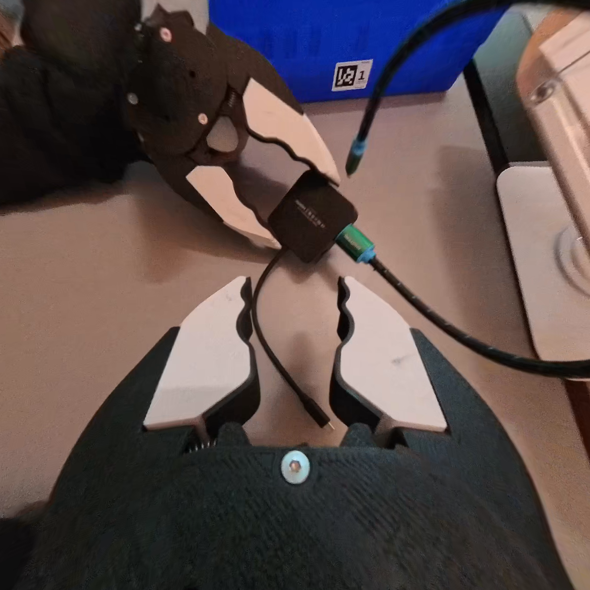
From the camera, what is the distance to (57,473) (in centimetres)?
19.7

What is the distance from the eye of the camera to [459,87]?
313mm

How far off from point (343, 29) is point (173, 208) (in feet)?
0.773

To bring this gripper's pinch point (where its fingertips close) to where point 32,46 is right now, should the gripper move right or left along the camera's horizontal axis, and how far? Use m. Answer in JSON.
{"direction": "left", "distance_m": 0.090}

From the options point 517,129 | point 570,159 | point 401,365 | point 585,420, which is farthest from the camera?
point 517,129

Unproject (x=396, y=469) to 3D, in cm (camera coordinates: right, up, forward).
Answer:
(2.0, -3.5, 5.0)

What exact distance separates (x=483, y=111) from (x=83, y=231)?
48.4cm

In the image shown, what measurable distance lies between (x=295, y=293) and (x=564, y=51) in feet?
0.828

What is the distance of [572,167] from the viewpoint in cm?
15.3

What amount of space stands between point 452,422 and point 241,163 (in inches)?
11.69

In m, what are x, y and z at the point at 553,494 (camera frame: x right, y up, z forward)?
(0.205, -0.158, 0.196)

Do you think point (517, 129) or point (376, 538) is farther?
point (517, 129)

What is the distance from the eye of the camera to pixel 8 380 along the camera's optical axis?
0.214 m

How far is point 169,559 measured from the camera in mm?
39

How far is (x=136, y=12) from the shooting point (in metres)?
0.090

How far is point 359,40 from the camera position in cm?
24.2

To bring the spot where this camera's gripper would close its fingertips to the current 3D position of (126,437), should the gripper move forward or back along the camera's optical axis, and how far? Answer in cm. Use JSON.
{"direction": "back", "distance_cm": 8.6}

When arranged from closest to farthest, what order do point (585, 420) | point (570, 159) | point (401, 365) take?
point (401, 365), point (570, 159), point (585, 420)

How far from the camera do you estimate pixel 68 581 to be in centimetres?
3.7

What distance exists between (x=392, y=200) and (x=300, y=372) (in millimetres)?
205

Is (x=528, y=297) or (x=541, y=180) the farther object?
(x=541, y=180)

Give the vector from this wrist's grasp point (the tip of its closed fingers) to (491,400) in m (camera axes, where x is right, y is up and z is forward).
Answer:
(0.170, -0.100, 0.070)

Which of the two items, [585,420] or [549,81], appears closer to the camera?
[549,81]

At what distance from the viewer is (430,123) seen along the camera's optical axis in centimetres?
29.8

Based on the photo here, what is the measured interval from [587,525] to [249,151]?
0.449 m

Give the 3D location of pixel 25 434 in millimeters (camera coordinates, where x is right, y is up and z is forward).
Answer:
(-222, -115, 204)

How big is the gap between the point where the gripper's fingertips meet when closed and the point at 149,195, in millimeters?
220
